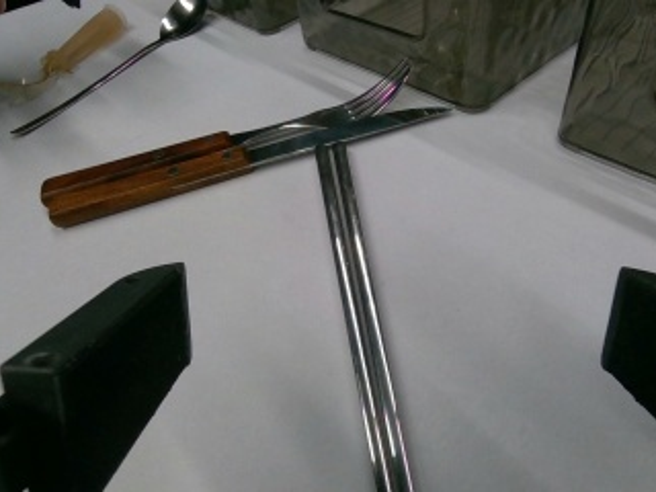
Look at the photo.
- In terms of distance to the camera, which is greater: pixel (509, 339) or pixel (353, 279)?
- pixel (353, 279)
- Would pixel (388, 175) be more than 9 centimeters from the camera in this shot? Answer yes or no.
- yes
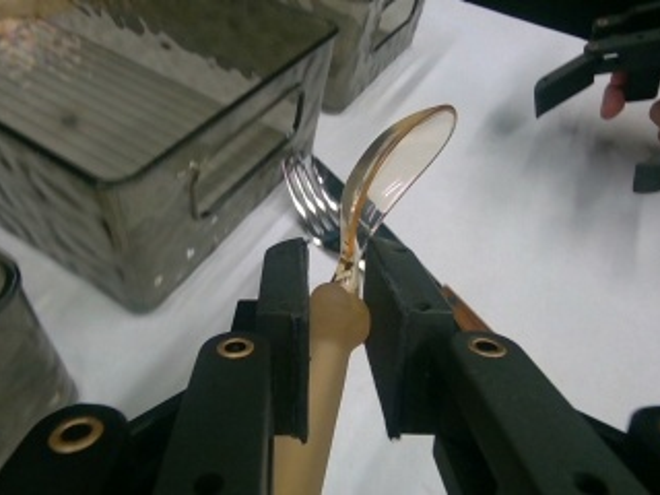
- In terms of distance to the camera, which is greater: pixel (432, 56) or pixel (89, 54)?
- pixel (432, 56)
- Would pixel (471, 133) be more than 50 centimeters from the camera in this shot? Answer yes or no.
- no
